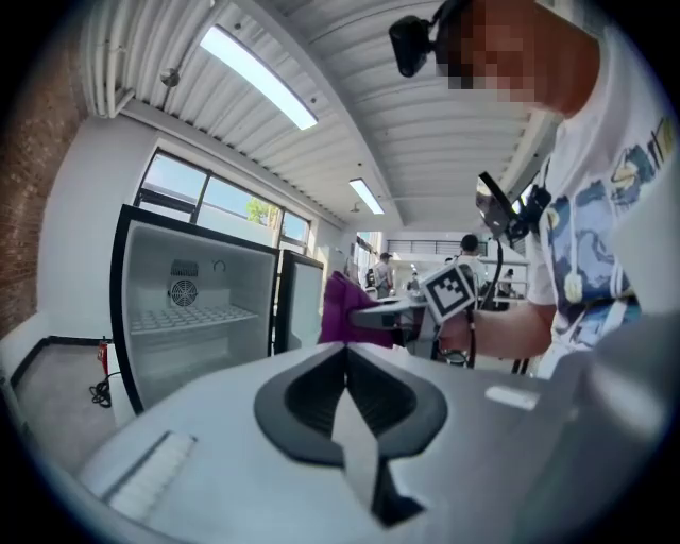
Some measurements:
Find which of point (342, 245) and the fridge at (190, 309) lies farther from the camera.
point (342, 245)
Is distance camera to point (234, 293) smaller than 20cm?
no
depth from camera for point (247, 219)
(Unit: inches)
100.3in
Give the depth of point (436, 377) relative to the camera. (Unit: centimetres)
5.9cm
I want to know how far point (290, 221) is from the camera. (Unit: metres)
3.325m
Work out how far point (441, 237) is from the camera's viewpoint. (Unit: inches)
140.5in
